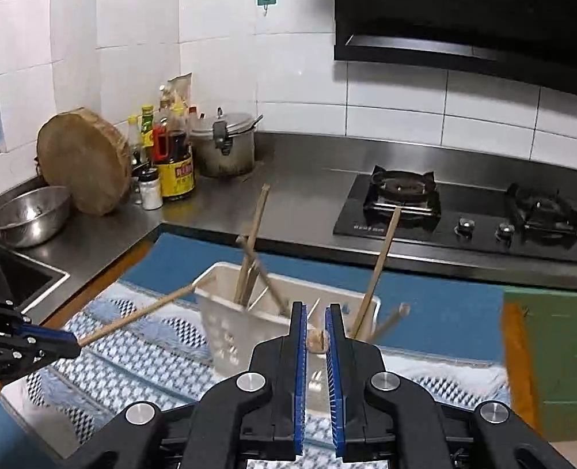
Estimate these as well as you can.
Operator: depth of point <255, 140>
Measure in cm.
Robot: roughly 127.1 centimetres
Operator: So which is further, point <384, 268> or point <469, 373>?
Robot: point <384, 268>
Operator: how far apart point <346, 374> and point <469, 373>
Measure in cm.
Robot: roughly 42.0 centimetres
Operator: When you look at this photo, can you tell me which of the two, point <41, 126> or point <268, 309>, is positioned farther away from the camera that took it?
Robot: point <41, 126>
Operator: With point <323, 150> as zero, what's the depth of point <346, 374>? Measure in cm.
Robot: roughly -112.2 centimetres
